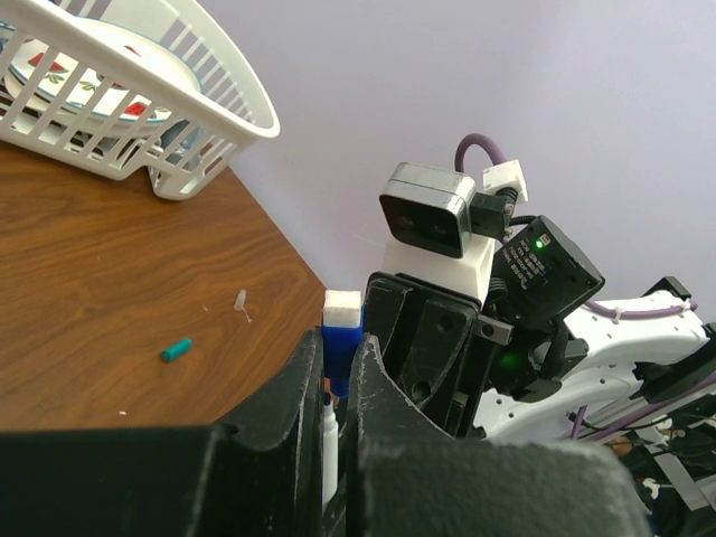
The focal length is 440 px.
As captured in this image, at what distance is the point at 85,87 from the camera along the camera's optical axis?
1.591ft

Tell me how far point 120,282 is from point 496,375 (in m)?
0.36

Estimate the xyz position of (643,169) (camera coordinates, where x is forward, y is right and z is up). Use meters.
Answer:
(0.628, 0.406, 0.149)

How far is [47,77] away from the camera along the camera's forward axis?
46.0cm

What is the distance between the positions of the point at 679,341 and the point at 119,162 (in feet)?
1.99

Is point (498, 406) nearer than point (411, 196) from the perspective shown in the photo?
No

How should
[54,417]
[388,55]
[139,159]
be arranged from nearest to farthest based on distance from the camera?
[54,417] → [139,159] → [388,55]

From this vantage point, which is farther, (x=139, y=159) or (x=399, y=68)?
(x=399, y=68)

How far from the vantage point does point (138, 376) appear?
1.247ft

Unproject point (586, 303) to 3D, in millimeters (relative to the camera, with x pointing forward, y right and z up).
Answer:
(382, 195, -28)

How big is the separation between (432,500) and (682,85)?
75.4cm

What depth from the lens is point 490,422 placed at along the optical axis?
0.47 metres

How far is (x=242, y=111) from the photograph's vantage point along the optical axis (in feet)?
1.98

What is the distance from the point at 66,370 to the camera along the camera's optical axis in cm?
33.5

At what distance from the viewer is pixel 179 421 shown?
0.39 meters

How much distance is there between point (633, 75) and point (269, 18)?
1.881ft

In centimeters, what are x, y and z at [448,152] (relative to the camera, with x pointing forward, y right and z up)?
(69.9, 13.3, 19.2)

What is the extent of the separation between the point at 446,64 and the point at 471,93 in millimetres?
59

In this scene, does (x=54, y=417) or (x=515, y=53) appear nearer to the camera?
(x=54, y=417)

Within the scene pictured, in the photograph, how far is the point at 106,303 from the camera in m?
0.40

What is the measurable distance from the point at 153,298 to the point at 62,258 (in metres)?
0.09

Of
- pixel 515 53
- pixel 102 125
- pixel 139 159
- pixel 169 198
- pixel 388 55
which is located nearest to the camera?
pixel 102 125

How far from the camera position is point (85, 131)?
0.45m
